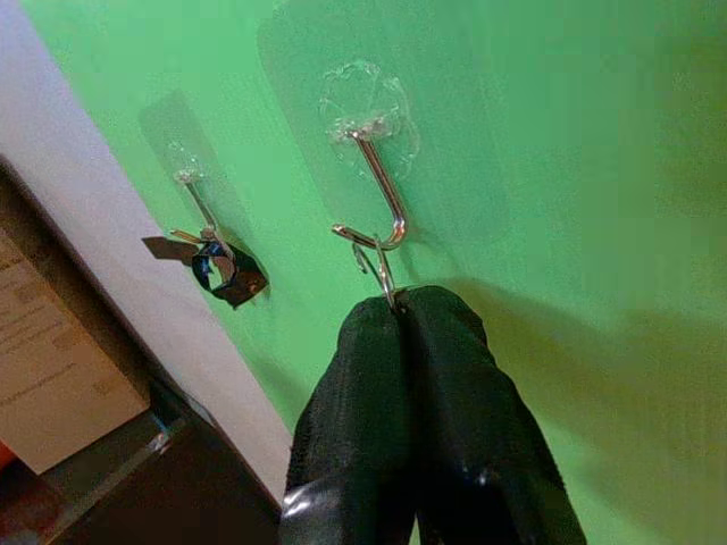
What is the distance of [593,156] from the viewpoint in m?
0.066

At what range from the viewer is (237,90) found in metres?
0.119

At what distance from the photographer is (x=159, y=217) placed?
0.776 feet

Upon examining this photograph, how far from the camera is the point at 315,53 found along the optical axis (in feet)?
0.305

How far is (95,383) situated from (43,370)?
2.42 inches

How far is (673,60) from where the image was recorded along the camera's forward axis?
54mm

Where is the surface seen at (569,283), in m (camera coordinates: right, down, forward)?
(0.037, 0.003, 0.082)

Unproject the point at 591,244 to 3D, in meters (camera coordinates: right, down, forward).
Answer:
(0.037, -0.004, 0.074)

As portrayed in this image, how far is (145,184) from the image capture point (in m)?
0.220

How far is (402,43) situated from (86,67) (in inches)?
6.64

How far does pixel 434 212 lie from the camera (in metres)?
0.095

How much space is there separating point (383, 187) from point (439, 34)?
1.32 inches

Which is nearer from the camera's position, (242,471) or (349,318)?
(349,318)

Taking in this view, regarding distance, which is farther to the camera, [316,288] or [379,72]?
[316,288]

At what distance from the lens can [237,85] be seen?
118 mm

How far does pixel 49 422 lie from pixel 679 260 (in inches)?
28.74

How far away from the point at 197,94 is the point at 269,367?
16.1cm

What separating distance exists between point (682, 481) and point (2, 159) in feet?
2.290

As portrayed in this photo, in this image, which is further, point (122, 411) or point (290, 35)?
point (122, 411)

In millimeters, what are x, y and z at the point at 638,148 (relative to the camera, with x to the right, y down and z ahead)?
(37, -16, 62)

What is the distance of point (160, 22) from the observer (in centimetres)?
12.6

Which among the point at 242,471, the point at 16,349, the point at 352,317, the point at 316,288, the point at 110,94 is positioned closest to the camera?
the point at 352,317

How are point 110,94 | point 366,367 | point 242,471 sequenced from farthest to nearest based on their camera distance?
point 242,471 → point 110,94 → point 366,367
